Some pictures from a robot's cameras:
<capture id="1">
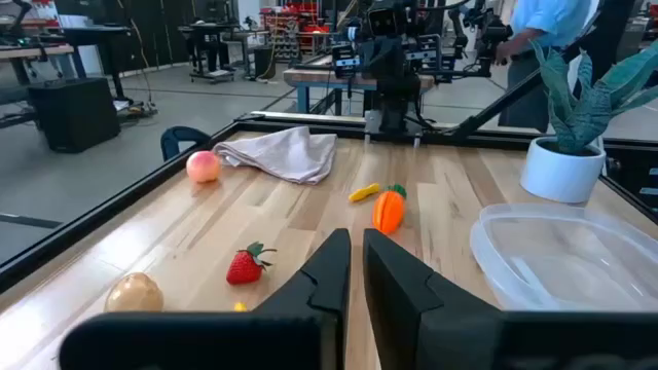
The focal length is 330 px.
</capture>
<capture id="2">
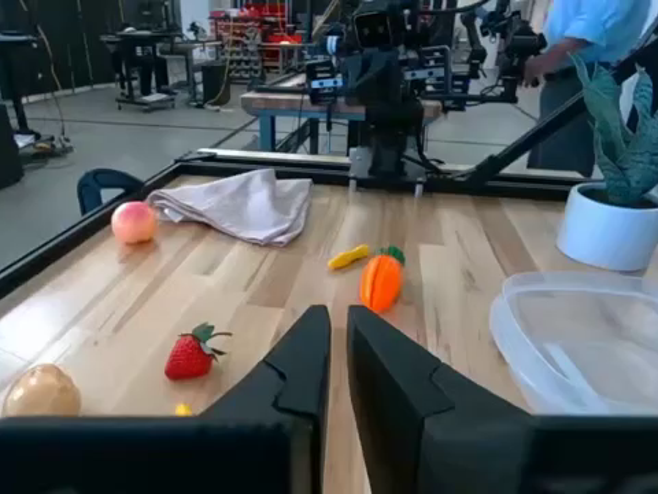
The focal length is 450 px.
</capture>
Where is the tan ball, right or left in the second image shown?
left
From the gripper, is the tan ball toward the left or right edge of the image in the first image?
left
